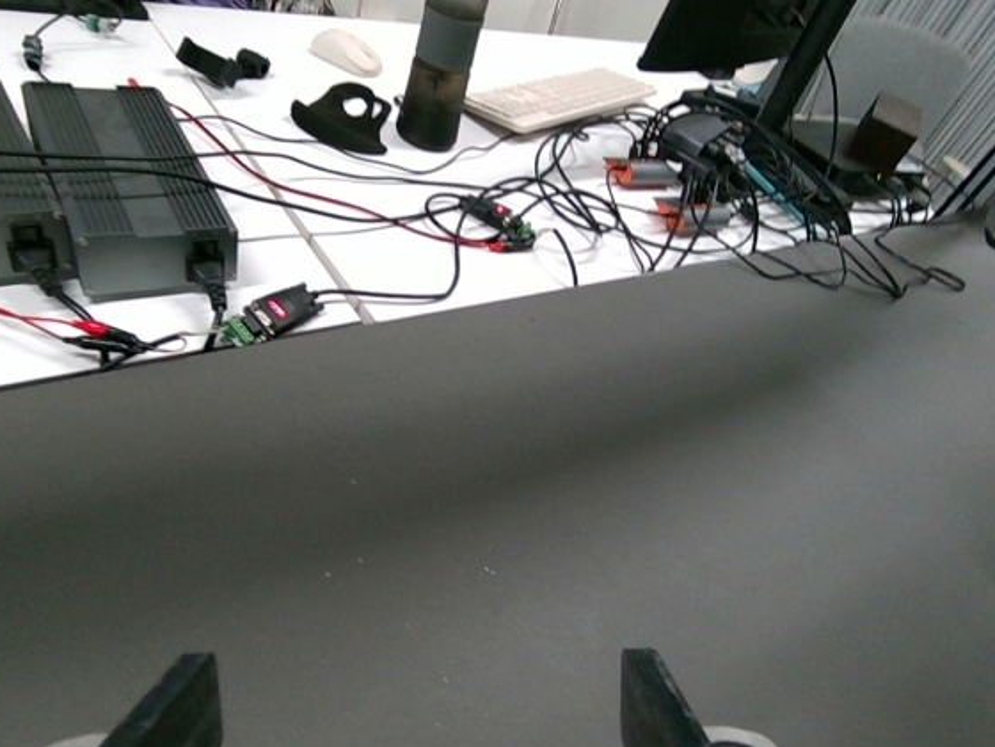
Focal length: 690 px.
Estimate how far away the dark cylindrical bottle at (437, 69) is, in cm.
81.1
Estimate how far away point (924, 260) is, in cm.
105.0
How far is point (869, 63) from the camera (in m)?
1.878
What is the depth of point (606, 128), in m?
1.071
